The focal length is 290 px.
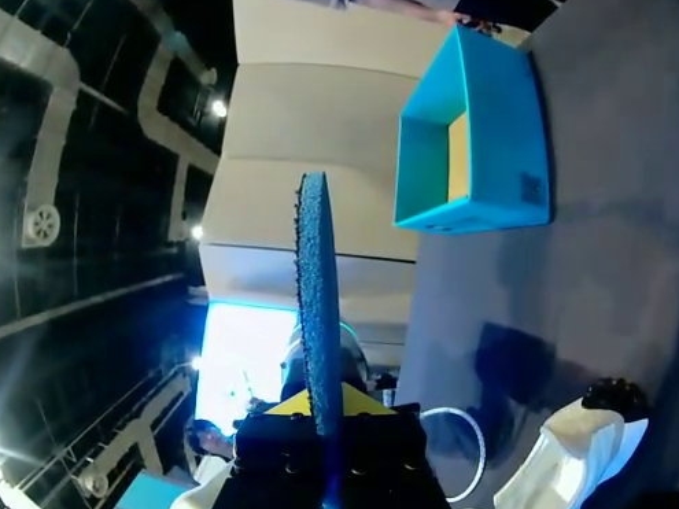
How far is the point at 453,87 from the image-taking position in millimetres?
487

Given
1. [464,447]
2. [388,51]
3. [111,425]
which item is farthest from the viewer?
[111,425]

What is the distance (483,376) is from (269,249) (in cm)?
154.3

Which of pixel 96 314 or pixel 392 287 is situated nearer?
pixel 392 287

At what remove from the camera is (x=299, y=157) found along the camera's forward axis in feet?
6.465

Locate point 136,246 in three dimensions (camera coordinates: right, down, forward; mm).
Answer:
(-3465, -214, 4068)

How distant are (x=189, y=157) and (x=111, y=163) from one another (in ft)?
5.968

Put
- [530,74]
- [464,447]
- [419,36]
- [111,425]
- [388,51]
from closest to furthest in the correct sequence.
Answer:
[530,74] → [464,447] → [419,36] → [388,51] → [111,425]

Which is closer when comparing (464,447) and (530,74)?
(530,74)

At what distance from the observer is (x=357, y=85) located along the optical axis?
1927 millimetres

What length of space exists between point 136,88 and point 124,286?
3.282 m

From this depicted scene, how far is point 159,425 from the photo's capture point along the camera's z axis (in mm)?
4443

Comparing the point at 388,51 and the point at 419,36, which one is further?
the point at 388,51

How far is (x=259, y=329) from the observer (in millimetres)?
1856

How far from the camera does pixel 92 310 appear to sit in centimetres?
321.1

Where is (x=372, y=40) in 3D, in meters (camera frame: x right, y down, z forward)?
(0.242, -1.538, 1.641)

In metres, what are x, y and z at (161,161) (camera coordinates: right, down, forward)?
(-3.118, -1.720, 4.221)

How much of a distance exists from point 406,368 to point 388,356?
4.753 ft

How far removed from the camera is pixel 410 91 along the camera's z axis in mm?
1945

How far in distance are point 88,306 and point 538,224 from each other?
505.5 centimetres

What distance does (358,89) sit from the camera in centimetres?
193.1

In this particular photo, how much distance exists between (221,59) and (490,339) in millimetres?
6249

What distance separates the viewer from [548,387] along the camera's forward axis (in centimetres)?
27.5
